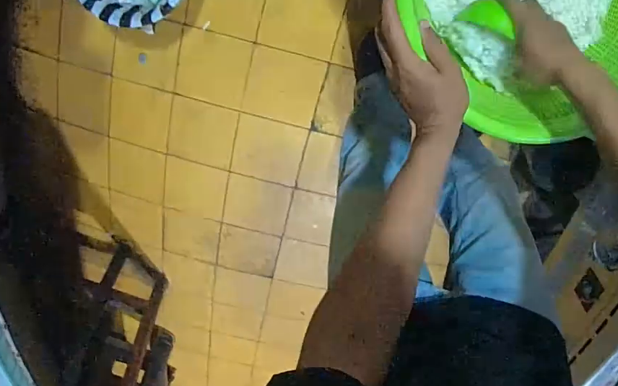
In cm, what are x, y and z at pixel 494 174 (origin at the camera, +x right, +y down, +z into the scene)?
(35.8, -2.8, 81.2)

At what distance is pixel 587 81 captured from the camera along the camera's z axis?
0.36 m

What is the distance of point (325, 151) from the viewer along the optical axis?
124.6 centimetres

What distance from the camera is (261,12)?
103.0 cm

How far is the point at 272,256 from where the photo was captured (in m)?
1.46

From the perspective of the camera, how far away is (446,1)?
0.52 m

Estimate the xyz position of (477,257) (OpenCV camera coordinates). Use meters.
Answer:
(0.251, 0.105, 0.641)

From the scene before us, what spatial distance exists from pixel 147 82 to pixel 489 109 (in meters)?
0.97

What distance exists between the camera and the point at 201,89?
115.3cm

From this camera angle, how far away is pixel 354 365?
344mm

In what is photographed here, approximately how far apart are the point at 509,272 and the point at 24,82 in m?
1.34

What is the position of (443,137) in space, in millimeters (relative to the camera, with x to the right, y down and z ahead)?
(133, -54, 424)

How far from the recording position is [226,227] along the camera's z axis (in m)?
1.41

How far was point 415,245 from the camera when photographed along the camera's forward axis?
0.40 m
